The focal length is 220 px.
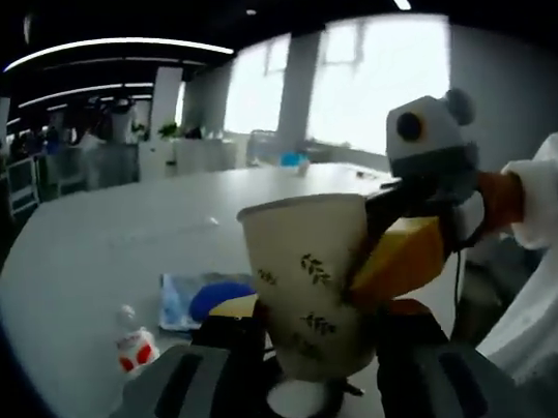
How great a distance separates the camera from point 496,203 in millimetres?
120

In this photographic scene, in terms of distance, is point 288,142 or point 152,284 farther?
point 288,142

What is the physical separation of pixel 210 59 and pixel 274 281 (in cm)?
561.5

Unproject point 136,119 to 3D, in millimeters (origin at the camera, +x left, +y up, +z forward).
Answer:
(3626, 2117, 4268)

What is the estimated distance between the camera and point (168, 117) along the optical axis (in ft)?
15.25

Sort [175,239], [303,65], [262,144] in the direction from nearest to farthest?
[175,239], [262,144], [303,65]

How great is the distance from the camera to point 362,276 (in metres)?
0.07

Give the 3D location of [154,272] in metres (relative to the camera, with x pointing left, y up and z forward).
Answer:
(0.237, -0.117, 0.355)

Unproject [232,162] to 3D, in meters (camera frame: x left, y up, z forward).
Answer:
(0.793, 0.759, 3.588)

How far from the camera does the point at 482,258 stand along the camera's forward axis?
1338 millimetres

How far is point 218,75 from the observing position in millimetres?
4188

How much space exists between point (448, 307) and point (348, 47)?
9.614 ft

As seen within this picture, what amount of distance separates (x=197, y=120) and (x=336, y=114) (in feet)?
12.75

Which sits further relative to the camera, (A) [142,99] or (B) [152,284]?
(A) [142,99]

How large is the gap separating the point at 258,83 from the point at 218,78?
1.48 m

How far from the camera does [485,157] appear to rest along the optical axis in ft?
4.15

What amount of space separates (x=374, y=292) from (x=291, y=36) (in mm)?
3718

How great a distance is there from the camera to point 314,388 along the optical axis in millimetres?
183

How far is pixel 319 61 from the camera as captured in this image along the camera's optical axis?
2.44m

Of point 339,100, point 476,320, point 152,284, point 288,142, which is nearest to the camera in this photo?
point 152,284

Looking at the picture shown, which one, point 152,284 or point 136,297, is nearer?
point 136,297

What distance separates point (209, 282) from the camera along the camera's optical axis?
33.5 cm

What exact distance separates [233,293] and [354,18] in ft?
10.24
